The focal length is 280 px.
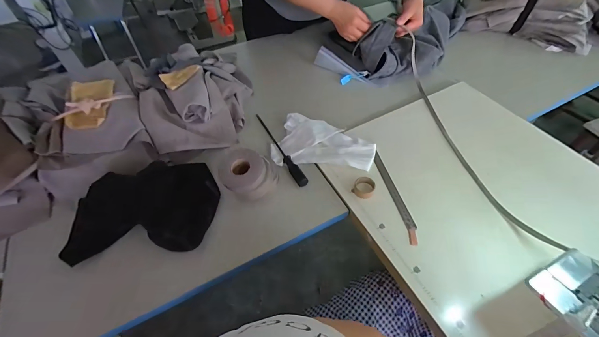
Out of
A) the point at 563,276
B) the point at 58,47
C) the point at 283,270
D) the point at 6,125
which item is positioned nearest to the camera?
the point at 563,276

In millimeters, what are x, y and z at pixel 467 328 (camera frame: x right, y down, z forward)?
(266, 254, 442)

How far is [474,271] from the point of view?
49.7 centimetres

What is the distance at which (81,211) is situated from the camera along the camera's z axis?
57.7 cm

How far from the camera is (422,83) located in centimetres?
83.3

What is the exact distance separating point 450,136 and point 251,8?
801 mm

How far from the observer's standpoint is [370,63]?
0.838 m

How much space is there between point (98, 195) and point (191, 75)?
37.0 cm

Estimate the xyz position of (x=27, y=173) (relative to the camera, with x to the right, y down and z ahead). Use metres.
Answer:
(-0.582, 0.011, 0.596)

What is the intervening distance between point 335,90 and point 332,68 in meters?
0.073

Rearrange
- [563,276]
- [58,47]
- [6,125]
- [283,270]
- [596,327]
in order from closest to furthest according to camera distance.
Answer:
1. [596,327]
2. [563,276]
3. [6,125]
4. [283,270]
5. [58,47]

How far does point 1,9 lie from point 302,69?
2082mm

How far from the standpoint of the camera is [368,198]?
0.600 meters

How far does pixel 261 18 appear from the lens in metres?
1.027

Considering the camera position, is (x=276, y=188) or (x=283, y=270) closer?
(x=276, y=188)

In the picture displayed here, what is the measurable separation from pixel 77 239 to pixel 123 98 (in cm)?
37.3

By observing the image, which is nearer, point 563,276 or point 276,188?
point 563,276

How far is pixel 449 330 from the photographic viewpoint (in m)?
0.442

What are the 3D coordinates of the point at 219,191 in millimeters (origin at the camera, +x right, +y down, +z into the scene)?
(-179, 52, 627)

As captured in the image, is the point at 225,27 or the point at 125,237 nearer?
the point at 125,237

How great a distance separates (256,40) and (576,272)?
1089 millimetres

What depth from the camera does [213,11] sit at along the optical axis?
2248 millimetres

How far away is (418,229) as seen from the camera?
0.553m
